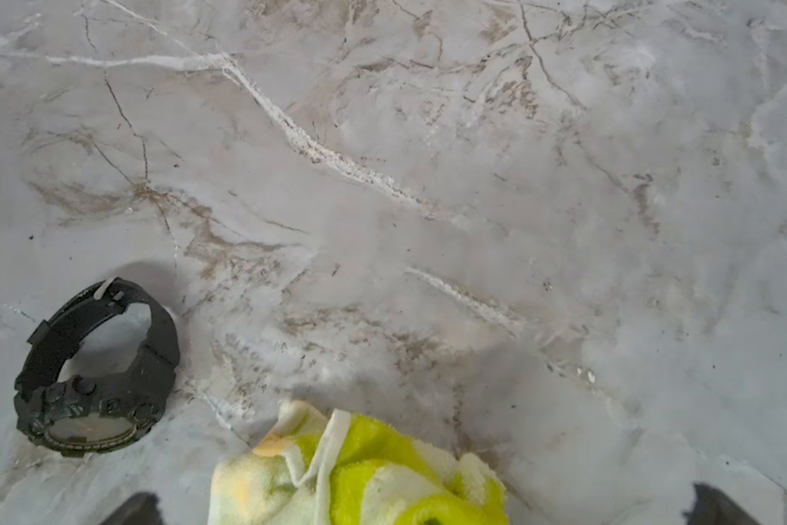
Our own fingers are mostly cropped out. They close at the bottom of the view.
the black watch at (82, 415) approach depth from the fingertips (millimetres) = 115
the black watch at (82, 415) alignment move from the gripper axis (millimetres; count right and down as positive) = (-158, 96)
